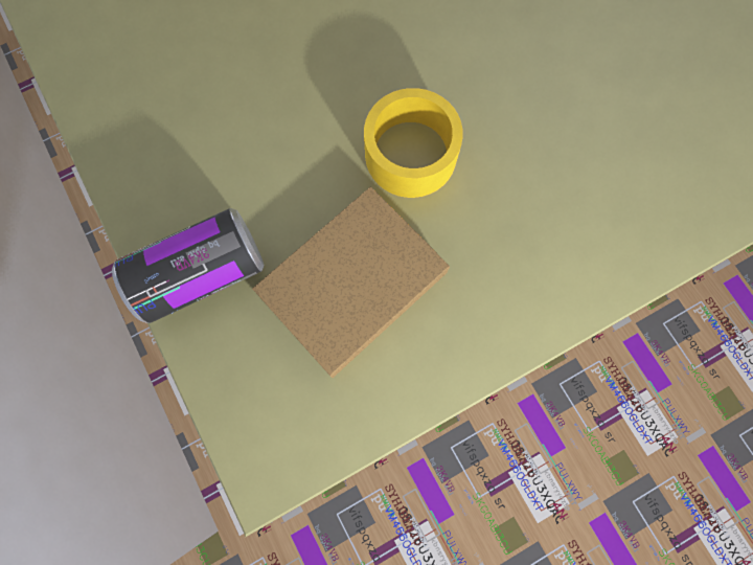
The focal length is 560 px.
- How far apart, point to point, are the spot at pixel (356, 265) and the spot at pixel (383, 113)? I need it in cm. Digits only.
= 15
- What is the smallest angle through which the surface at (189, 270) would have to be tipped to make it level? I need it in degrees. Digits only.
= 28
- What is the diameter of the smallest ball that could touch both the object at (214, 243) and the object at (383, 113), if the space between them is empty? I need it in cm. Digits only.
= 14
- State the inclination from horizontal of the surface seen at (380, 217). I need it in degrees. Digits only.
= 0
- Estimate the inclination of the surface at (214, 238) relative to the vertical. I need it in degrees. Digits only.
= 88
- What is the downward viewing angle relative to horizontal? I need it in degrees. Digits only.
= 76
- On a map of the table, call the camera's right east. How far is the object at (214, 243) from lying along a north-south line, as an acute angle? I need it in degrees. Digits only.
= 66
